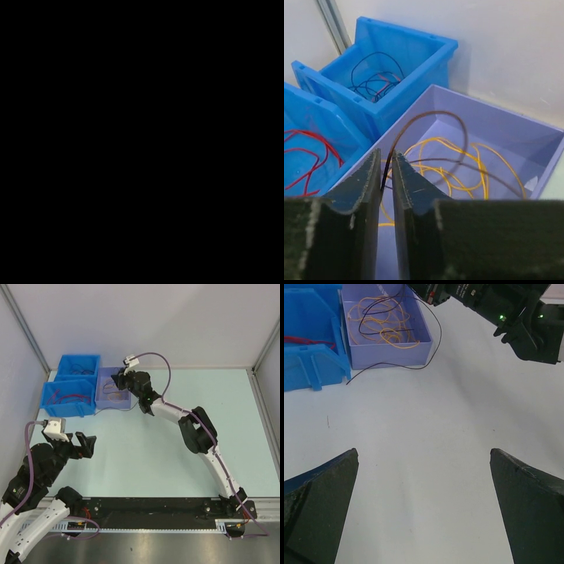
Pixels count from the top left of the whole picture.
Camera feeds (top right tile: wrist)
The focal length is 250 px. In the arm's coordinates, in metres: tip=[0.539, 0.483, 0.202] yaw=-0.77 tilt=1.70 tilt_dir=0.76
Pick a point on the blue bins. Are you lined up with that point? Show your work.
Blue bins: at (433, 67)
Going straight down, the gripper lands at: (427, 258)
Gap right in the image ≈ 0.045 m
Gap up in the image ≈ 0.178 m
Image right, in the arm's axes = (cos(yaw), sin(yaw)) = (cos(-0.77), sin(-0.77)) = (0.718, -0.696)
Image up, in the arm's axes = (-sin(yaw), cos(yaw)) = (0.696, 0.718)
Move = gap right × image right + gap up × image up = 0.045 × (0.718, -0.696) + 0.178 × (0.696, 0.718) = (0.156, 0.096) m
Target = tip + move = (0.539, 0.483) + (0.156, 0.096) = (0.695, 0.579) m
Distance to move = √(0.156² + 0.096²) = 0.183 m
Lined up (within 0.02 m)? 0.183 ≥ 0.02, so no
